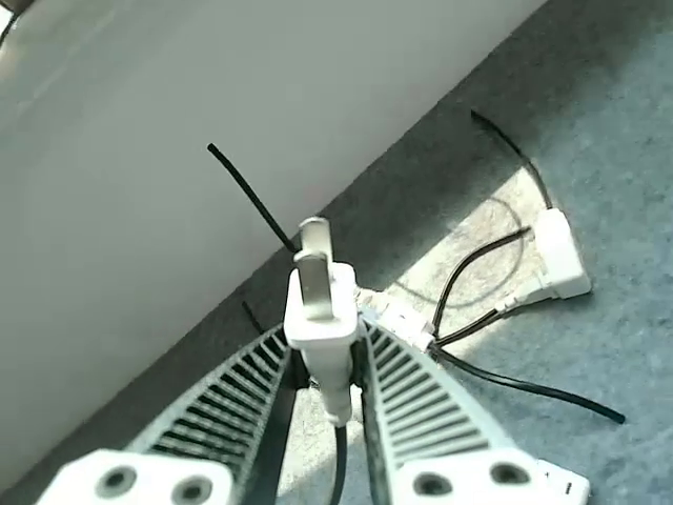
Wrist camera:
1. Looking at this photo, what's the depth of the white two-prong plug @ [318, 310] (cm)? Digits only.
11
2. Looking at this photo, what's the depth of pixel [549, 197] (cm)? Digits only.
35
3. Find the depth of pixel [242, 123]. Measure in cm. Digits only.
35
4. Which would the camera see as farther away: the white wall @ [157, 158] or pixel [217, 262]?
pixel [217, 262]
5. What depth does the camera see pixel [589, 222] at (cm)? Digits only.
33
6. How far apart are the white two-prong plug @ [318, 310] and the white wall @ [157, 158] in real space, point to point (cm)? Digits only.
27
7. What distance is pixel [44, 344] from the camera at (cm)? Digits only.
40
